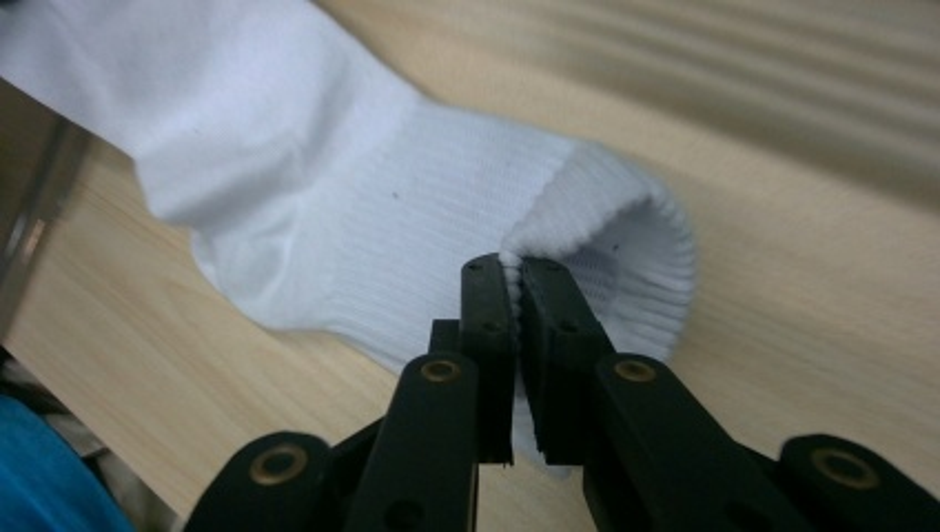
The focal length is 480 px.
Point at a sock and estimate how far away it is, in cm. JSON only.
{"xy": [344, 185], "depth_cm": 13.8}
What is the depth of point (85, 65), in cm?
16.9
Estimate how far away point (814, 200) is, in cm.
11.5
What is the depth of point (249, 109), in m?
0.151
